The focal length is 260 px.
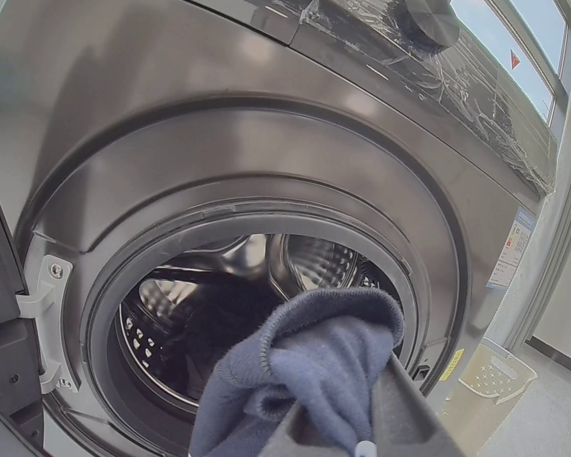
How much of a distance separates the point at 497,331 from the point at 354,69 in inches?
76.46

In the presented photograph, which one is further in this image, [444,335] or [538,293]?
[538,293]

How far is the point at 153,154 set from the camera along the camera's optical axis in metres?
0.158

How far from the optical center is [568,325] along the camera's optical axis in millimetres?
1231

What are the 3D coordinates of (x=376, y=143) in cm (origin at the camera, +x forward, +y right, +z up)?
(17.9, 6.5, 6.3)

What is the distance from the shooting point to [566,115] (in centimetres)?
108.1

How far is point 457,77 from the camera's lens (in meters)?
0.163

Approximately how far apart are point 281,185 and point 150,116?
3.70 inches

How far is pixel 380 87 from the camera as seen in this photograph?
0.160 metres

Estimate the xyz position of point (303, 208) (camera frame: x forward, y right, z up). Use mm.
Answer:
(185, 12, 14)

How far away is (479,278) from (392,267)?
0.137 metres

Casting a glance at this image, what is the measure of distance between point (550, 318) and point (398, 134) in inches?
97.35

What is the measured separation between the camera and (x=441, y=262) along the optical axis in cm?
23.2

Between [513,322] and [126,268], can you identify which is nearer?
[126,268]

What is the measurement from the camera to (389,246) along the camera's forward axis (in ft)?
0.688

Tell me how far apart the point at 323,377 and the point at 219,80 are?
158 mm

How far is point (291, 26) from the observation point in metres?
0.138

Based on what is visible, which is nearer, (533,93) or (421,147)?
(421,147)

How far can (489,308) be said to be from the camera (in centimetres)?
27.3

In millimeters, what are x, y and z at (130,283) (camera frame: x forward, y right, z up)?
(175, -107, -38)

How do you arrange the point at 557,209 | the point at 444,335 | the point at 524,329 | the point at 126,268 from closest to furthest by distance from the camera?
the point at 126,268, the point at 444,335, the point at 557,209, the point at 524,329

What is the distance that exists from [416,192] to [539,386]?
5.879 feet

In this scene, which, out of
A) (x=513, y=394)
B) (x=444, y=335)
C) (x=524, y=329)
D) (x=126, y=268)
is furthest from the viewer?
(x=524, y=329)
